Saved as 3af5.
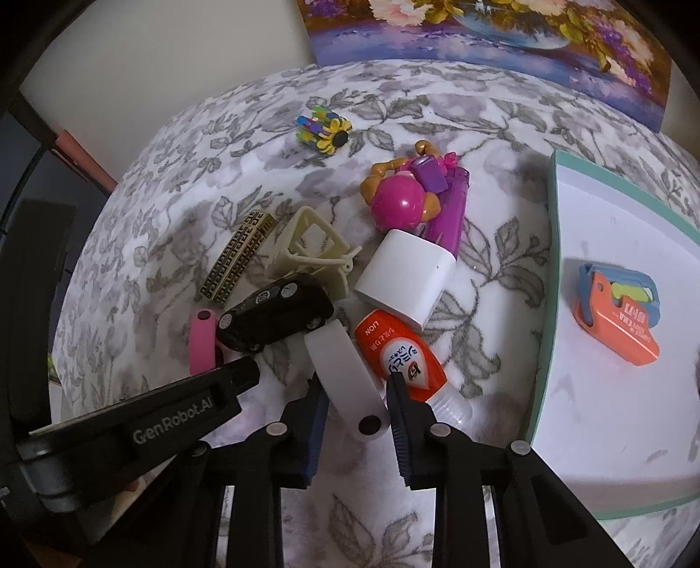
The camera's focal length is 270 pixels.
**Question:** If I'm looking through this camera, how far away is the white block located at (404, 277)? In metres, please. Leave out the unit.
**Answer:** 0.131

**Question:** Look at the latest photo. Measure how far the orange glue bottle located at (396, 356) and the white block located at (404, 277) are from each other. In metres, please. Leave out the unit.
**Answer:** 0.039

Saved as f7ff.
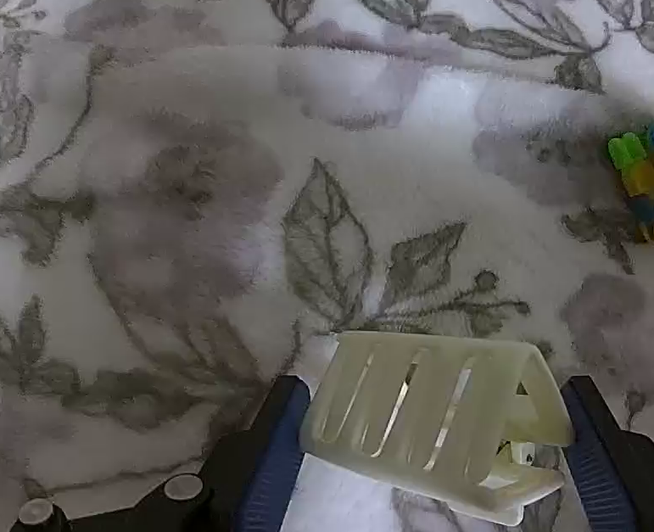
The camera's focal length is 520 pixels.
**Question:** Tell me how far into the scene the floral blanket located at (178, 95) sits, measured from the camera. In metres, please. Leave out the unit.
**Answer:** 0.157

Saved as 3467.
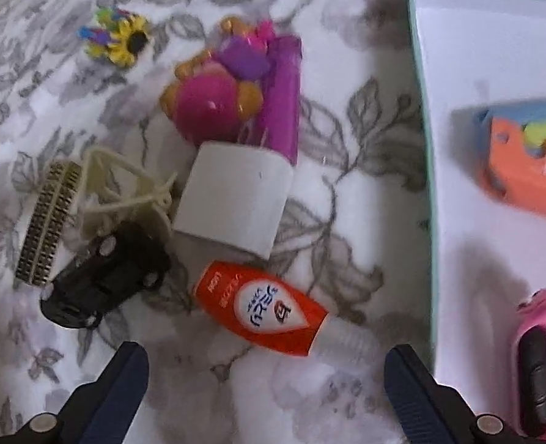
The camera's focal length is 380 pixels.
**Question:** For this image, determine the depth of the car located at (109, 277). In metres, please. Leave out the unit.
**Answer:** 0.158

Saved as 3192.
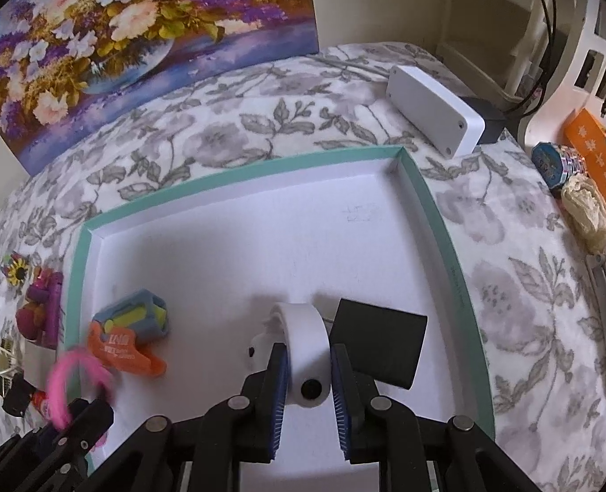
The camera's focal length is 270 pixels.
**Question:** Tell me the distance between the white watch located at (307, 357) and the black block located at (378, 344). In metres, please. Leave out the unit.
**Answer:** 0.045

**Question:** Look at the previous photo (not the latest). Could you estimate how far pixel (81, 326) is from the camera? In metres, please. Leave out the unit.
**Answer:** 0.175

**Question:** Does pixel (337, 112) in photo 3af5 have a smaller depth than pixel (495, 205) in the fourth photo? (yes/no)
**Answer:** no

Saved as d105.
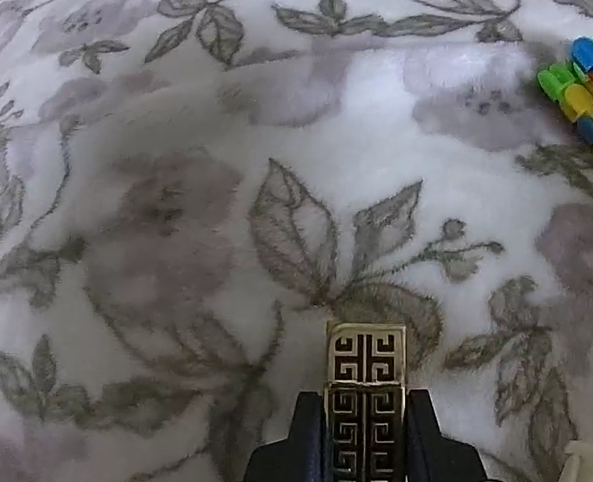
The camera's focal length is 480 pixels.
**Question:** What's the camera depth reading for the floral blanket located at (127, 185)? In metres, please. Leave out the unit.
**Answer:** 0.162

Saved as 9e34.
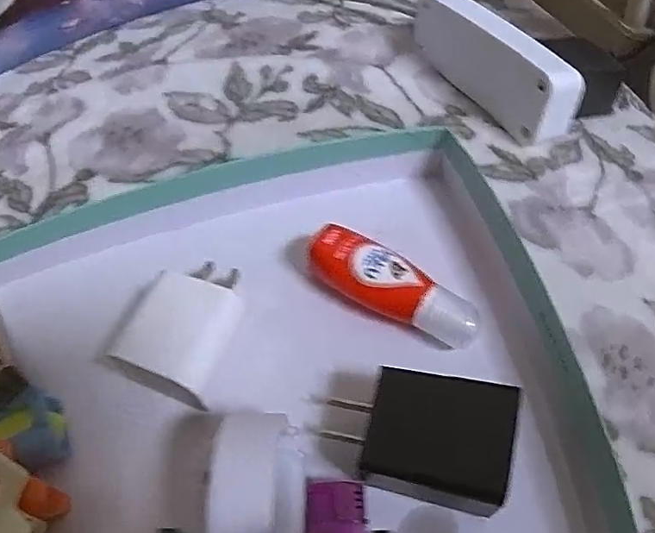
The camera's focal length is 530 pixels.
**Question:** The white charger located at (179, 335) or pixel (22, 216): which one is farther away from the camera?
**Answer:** pixel (22, 216)

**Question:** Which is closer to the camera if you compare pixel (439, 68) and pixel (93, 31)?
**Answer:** pixel (439, 68)

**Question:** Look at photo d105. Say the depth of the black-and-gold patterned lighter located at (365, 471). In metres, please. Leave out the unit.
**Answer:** 0.099

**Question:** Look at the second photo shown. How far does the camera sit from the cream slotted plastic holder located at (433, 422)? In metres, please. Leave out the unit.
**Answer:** 0.091

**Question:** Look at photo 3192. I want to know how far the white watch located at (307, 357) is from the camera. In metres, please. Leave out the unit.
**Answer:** 0.103

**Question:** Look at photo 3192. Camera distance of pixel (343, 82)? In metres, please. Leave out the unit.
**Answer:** 0.285

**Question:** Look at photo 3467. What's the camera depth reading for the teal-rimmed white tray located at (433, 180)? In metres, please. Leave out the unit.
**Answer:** 0.129

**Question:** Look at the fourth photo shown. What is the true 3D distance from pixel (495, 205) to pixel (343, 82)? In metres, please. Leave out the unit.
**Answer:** 0.219

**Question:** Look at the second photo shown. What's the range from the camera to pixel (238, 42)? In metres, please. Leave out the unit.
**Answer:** 0.168

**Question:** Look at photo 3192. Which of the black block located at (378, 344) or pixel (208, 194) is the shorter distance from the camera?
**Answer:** black block located at (378, 344)

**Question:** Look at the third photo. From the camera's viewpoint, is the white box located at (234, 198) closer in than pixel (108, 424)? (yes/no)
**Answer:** no

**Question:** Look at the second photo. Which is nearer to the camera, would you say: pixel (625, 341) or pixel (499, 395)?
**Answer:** pixel (499, 395)

